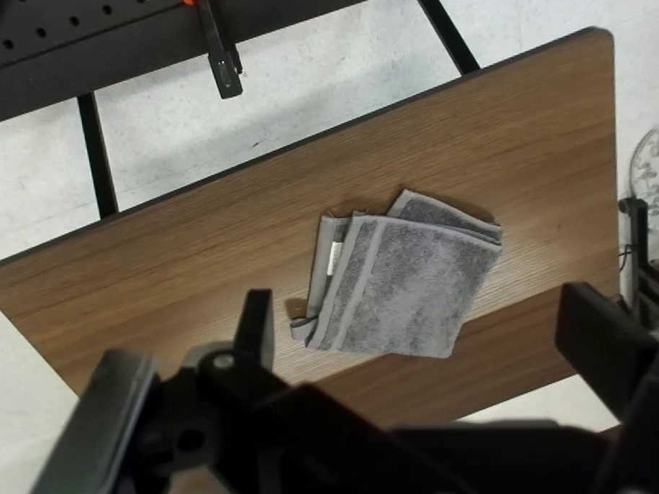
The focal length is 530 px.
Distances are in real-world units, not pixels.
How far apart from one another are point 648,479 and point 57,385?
158.4 cm

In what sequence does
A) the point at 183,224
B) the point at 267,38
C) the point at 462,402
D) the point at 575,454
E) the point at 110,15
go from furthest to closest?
the point at 267,38 → the point at 462,402 → the point at 183,224 → the point at 110,15 → the point at 575,454

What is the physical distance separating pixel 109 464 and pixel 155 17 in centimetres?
38.9

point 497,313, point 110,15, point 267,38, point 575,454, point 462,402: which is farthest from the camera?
point 267,38

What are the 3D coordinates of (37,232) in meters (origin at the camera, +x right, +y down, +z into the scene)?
(-0.657, -0.032, 1.191)

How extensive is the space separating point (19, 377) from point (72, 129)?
71.0cm

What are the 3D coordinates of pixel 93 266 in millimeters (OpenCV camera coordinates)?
(-225, 18, 503)

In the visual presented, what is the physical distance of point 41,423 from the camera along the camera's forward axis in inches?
58.02

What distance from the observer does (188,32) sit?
0.410 m

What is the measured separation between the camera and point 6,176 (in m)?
1.120

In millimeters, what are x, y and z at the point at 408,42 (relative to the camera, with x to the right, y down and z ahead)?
(166, -431, 1111)

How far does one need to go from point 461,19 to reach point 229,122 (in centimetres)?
52.0

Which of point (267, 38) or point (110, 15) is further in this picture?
point (267, 38)

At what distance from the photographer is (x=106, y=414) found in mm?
96

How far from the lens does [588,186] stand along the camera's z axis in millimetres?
564

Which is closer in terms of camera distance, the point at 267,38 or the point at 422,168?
the point at 422,168

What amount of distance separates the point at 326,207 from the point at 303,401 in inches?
17.12

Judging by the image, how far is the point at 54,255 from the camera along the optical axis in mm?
490

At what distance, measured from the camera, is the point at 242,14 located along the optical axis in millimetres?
408

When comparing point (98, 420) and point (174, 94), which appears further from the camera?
point (174, 94)

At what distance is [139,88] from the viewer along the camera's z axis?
3.533 feet

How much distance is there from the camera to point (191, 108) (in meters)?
1.110

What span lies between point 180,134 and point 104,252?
689mm
